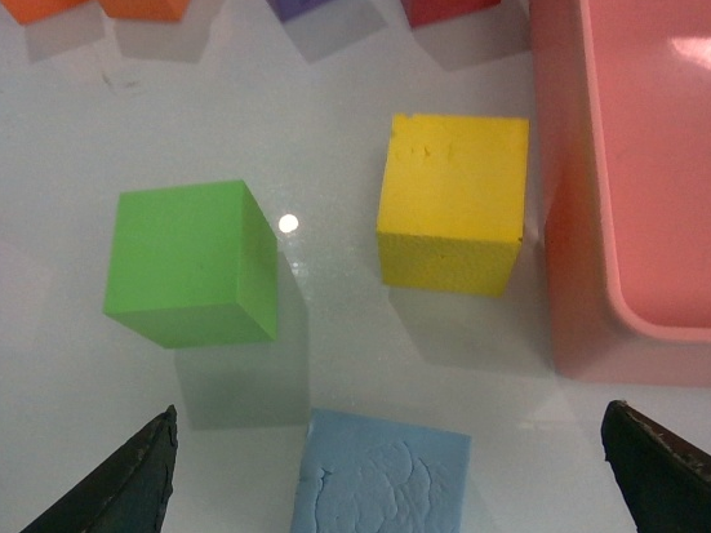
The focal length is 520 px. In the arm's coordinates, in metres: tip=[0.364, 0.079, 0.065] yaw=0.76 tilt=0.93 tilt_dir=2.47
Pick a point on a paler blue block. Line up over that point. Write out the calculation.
Paler blue block: at (380, 498)
Where the gripper would land: (391, 465)
Offset right in the image ≈ -0.004 m
Offset up in the image ≈ -0.011 m
Image right, in the arm's axes = (cos(yaw), sin(yaw)) = (cos(0.76), sin(0.76)) = (0.725, 0.689)
Image up, in the arm's axes = (-sin(yaw), cos(yaw)) = (-0.689, 0.725)
Move = offset right · image right + offset up · image up = -0.004 · (0.725, 0.689) + (-0.011) · (-0.689, 0.725) = (0.005, -0.011) m
New position = tip + move = (0.364, 0.079) + (0.005, -0.011) = (0.369, 0.068) m
Length of the move = √(0.005² + (-0.011)²) = 0.012 m
Already lined up (within 0.02 m)? 0.012 < 0.02, so yes
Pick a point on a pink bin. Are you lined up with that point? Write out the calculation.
Pink bin: at (638, 66)
Where the gripper would land: (391, 465)
Offset right in the image ≈ 0.148 m
Offset up in the image ≈ 0.228 m
Image right, in the arm's axes = (cos(yaw), sin(yaw)) = (cos(0.76), sin(0.76)) = (0.725, 0.689)
Image up, in the arm's axes = (-sin(yaw), cos(yaw)) = (-0.689, 0.725)
Move = offset right · image right + offset up · image up = 0.148 · (0.725, 0.689) + 0.228 · (-0.689, 0.725) = (-0.050, 0.267) m
New position = tip + move = (0.364, 0.079) + (-0.050, 0.267) = (0.314, 0.346) m
Length of the move = √((-0.050)² + 0.267²) = 0.272 m
Lined up (within 0.02 m)? 0.272 ≥ 0.02, so no
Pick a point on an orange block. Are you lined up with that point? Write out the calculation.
Orange block: at (127, 8)
Where the gripper would land: (391, 465)
Offset right in the image ≈ -0.180 m
Offset up in the image ≈ 0.314 m
Image right, in the arm's axes = (cos(yaw), sin(yaw)) = (cos(0.76), sin(0.76)) = (0.725, 0.689)
Image up, in the arm's axes = (-sin(yaw), cos(yaw)) = (-0.689, 0.725)
Move = offset right · image right + offset up · image up = -0.180 · (0.725, 0.689) + 0.314 · (-0.689, 0.725) = (-0.347, 0.104) m
New position = tip + move = (0.364, 0.079) + (-0.347, 0.104) = (0.017, 0.183) m
Length of the move = √((-0.347)² + 0.104²) = 0.362 m
Lined up (within 0.02 m)? 0.362 ≥ 0.02, so no
